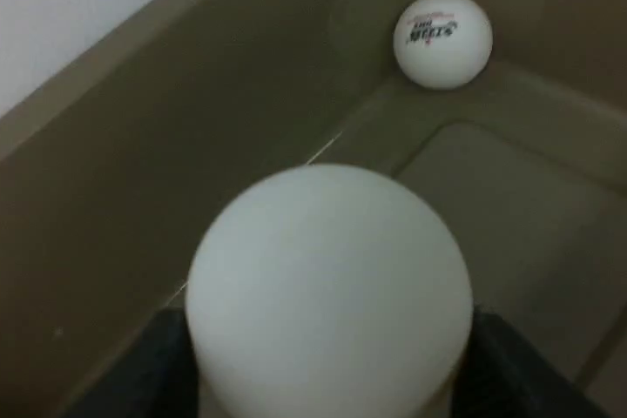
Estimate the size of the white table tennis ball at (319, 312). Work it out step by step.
Actual span ≈ 3.9 cm
Opposite edges: (228, 413), (422, 201)
Apparent span = √((422 - 228)² + (413 - 201)²) = 287 px
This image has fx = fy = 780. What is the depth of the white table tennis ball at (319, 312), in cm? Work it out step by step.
Distance from the camera = focal length · actual span / apparent span = 780 · 3.9 / 287 = 10.6 cm
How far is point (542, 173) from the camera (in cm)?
30.5
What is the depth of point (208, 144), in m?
0.289
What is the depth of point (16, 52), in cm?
24.7
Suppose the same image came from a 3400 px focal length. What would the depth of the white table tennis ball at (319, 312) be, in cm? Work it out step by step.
Distance from the camera = focal length · actual span / apparent span = 3400 · 3.9 / 287 = 46.2 cm
